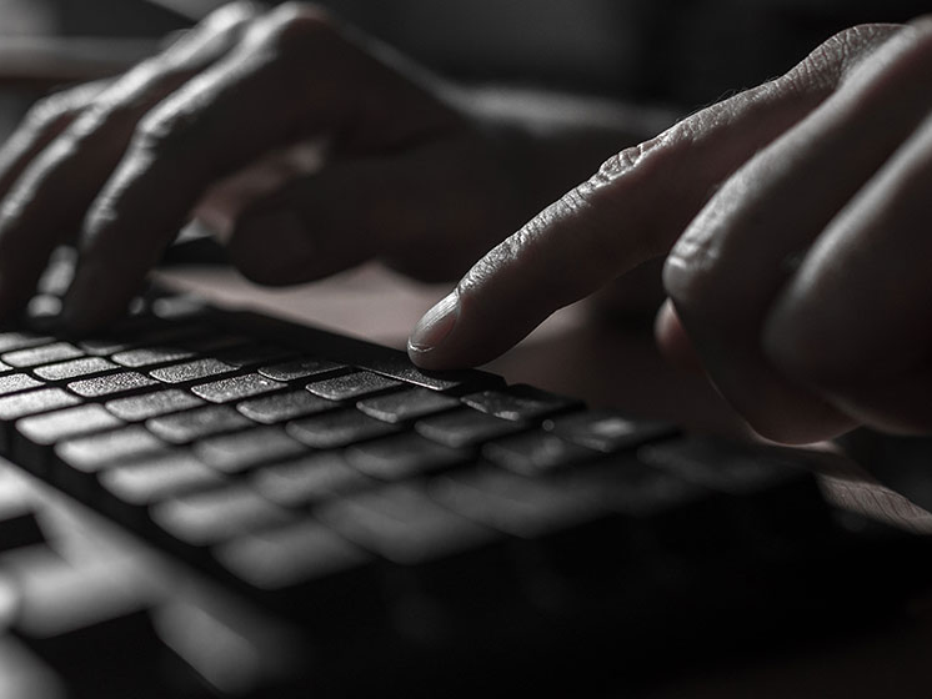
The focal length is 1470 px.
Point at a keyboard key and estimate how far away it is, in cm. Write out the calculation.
Position in the image: (402, 524)
Endpoints: (314, 509), (494, 539)
Apparent size = sqrt((494 - 314)**2 + (539 - 509)**2) = 182 px
Physical size ~ 1.7 cm
Distance from the camera = focal length * physical size / apparent size = 1470 * 1.7 / 182 = 13.7 cm
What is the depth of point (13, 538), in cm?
14.2
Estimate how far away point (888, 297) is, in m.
0.162
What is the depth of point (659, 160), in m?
0.204
